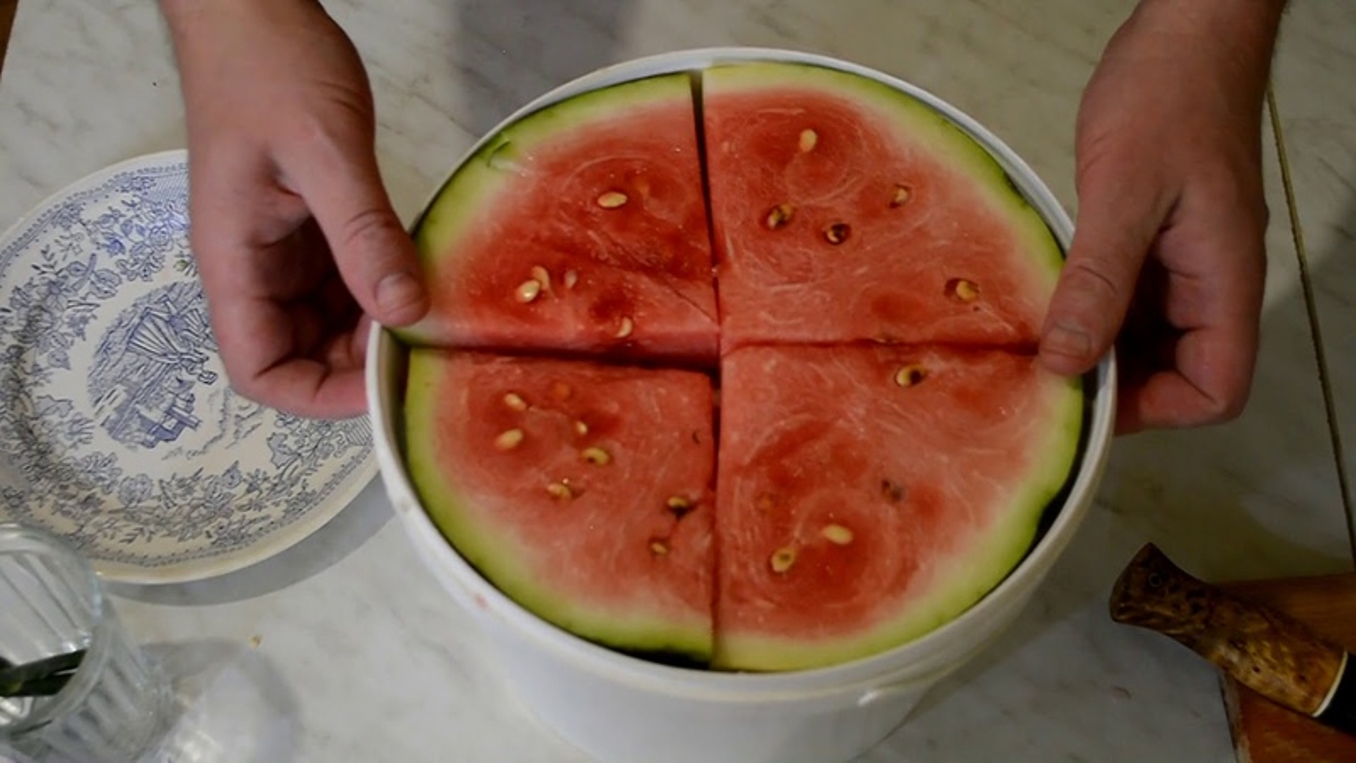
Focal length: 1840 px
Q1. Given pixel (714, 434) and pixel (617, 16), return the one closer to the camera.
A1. pixel (714, 434)

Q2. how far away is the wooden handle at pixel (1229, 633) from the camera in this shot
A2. approximately 67.4cm

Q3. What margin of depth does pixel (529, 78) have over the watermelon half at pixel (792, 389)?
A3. approximately 25.7cm

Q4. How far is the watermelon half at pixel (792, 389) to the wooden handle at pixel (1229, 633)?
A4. approximately 20.2cm

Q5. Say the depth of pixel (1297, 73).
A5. approximately 85.3cm

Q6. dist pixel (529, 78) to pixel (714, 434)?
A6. approximately 30.9cm

